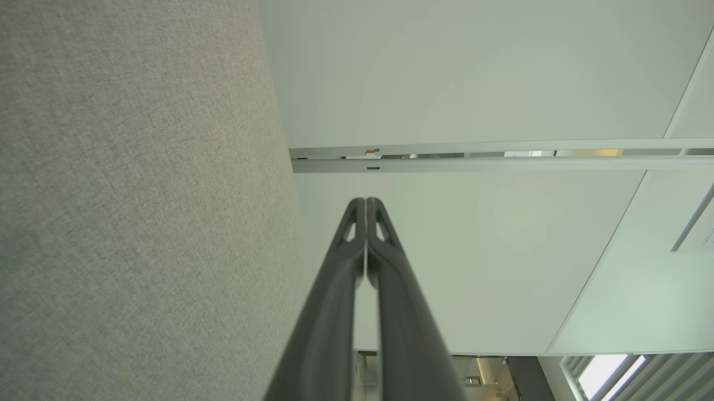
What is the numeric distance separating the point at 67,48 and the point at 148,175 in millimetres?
78

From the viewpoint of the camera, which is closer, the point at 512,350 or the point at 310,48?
the point at 310,48

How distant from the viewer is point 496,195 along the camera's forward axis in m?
0.768

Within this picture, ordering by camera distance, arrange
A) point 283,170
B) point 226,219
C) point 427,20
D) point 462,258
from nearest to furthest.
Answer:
point 226,219 → point 283,170 → point 427,20 → point 462,258

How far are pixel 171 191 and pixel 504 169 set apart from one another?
75.5cm

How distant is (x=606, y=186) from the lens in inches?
28.87

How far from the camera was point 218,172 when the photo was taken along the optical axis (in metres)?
0.243

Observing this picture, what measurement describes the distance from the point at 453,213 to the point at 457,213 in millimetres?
11

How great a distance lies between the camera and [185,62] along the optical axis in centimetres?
20.4

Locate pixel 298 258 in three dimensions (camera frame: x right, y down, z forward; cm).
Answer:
(-10.1, 11.5, 44.6)

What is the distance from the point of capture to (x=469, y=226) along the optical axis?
819 mm

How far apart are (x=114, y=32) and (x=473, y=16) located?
638 millimetres

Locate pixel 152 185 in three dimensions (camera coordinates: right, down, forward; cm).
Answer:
(-13.7, -0.2, 17.4)

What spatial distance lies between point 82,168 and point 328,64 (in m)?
0.580

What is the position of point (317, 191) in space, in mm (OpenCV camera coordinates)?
(-126, 9, 816)

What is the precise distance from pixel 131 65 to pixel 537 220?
3.077 feet

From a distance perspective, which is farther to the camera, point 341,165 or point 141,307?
point 341,165

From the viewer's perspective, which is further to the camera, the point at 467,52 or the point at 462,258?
the point at 462,258

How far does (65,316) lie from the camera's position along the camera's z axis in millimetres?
122

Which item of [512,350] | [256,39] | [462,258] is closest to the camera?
[256,39]

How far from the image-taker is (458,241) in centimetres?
84.7

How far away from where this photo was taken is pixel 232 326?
0.835 ft

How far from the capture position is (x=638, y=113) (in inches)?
25.36
